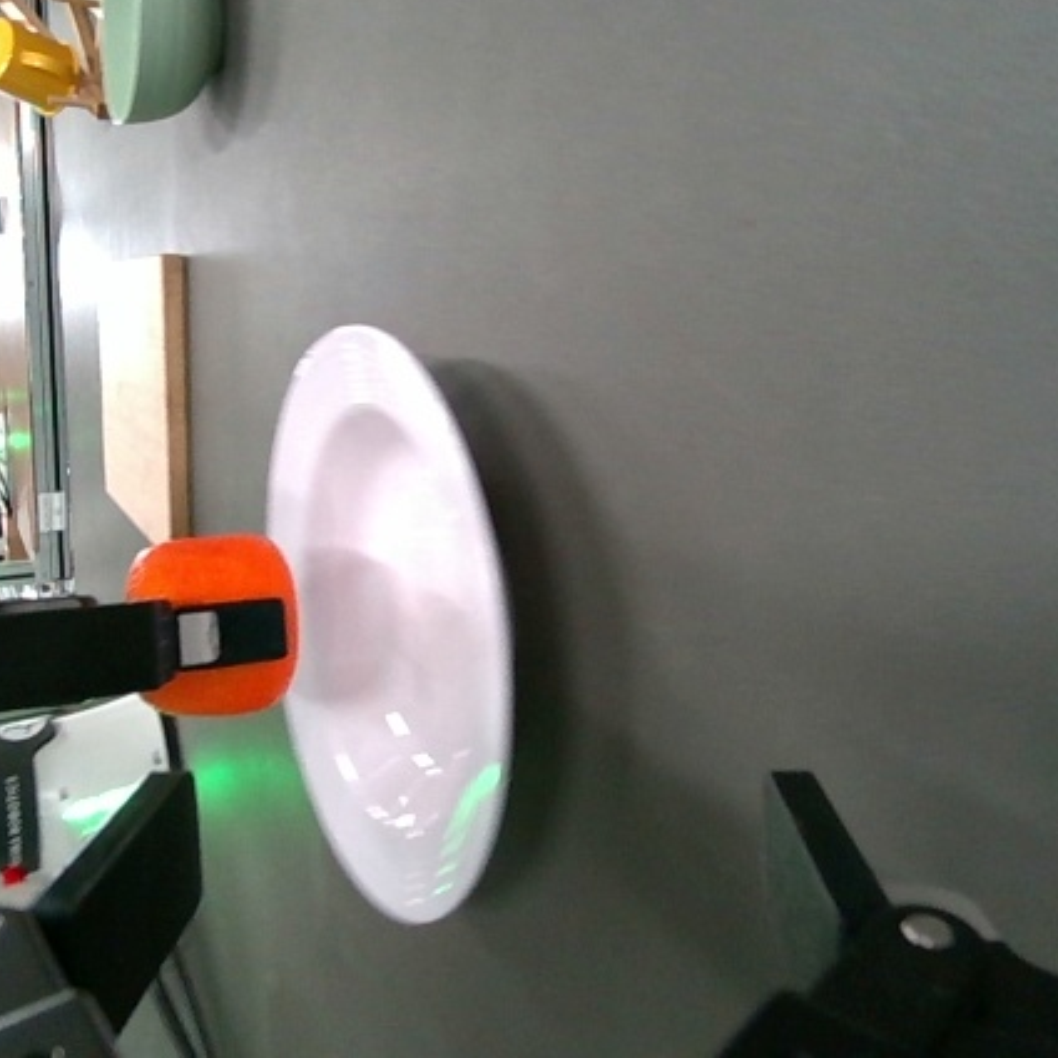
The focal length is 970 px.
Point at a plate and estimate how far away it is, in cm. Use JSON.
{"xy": [407, 586], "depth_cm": 38.2}
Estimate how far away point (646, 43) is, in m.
0.26
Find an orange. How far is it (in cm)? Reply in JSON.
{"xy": [215, 566], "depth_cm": 39.0}
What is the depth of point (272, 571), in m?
0.40
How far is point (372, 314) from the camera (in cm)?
42.5
